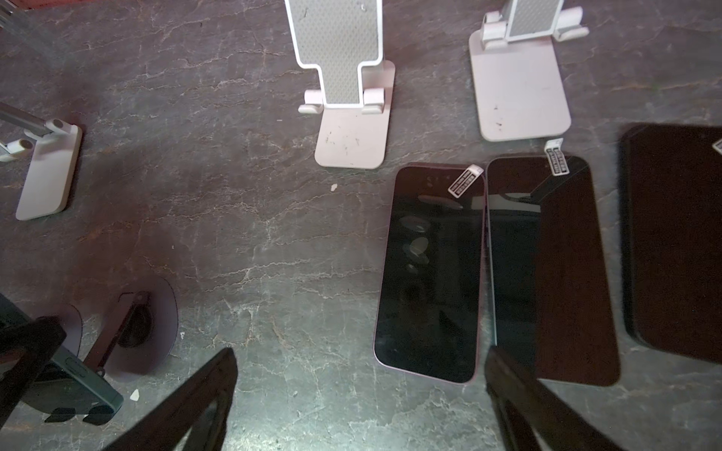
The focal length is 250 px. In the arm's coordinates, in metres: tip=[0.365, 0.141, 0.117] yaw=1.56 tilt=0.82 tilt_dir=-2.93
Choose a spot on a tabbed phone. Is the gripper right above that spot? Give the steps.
Tabbed phone: pixel (427, 320)
Spot straight below the gripper: (388, 341)
Gap right in the picture ≈ 0.029 m
Gap up in the picture ≈ 0.013 m
Picture right, in the arm's axes = (cos(yaw), sin(yaw)) = (cos(1.56), sin(1.56)) = (0.011, 1.000)
Picture up, in the arm's axes = (-sin(yaw), cos(yaw)) = (-1.000, 0.011)
Move = gap right × picture right + gap up × picture up = 0.029 × (0.011, 1.000) + 0.013 × (-1.000, 0.011) = (-0.013, 0.029) m
New position = tip + move = (0.365, 0.141) + (-0.013, 0.029) = (0.352, 0.170) m
Distance to move = √((-0.013)² + 0.029²) = 0.032 m
Lined up (within 0.02 m)? 0.032 ≥ 0.02, so no
